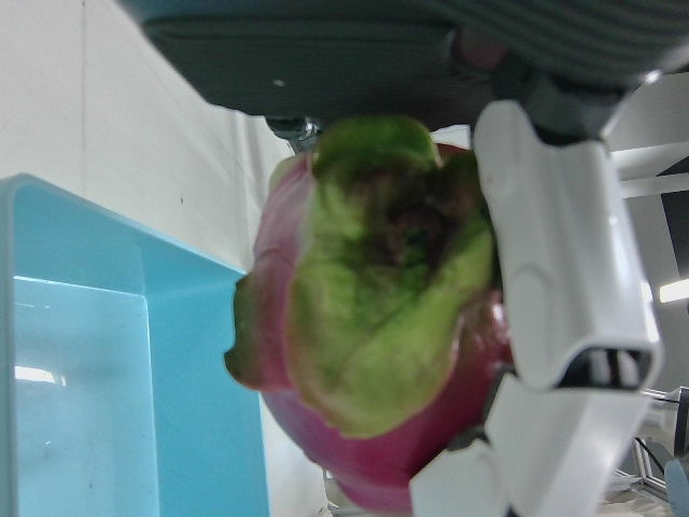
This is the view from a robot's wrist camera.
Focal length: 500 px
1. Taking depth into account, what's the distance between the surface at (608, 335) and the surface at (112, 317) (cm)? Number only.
42.1
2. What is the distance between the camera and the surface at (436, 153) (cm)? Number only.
9.9
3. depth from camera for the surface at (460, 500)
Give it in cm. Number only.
8.4
